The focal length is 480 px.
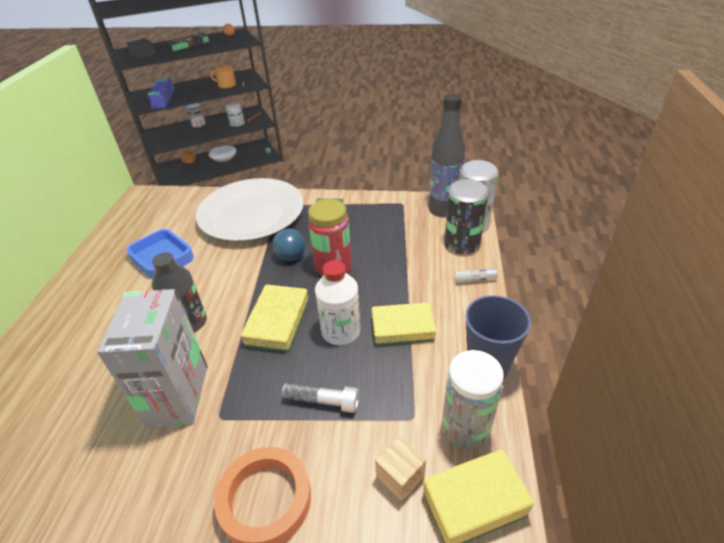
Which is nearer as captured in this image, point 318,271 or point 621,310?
point 318,271

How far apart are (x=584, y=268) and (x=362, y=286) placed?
59.41 inches

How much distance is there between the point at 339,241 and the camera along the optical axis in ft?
2.555

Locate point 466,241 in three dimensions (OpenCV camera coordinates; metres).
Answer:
(0.181, -0.052, 0.836)

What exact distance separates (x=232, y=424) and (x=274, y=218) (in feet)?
1.470

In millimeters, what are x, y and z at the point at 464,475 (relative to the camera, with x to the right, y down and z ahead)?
(113, 225, 536)

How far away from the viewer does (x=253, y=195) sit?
1025mm

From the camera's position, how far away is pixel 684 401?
29.93 inches

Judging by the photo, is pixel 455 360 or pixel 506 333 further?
pixel 506 333

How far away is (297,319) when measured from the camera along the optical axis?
74.2cm

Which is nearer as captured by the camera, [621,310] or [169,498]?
[169,498]

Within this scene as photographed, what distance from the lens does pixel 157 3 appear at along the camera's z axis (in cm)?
216.9

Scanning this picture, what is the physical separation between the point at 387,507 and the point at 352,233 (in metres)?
0.509

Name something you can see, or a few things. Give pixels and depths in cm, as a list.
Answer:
- jar (471, 399): 52.5 cm
- plate (249, 209): 99.2 cm
- sponge (476, 498): 51.7 cm
- ball (288, 245): 83.3 cm

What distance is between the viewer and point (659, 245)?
2.797 feet

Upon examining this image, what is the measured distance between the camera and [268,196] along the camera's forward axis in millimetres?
1020

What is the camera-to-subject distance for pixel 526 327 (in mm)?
614

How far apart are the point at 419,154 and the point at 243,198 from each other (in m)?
1.919
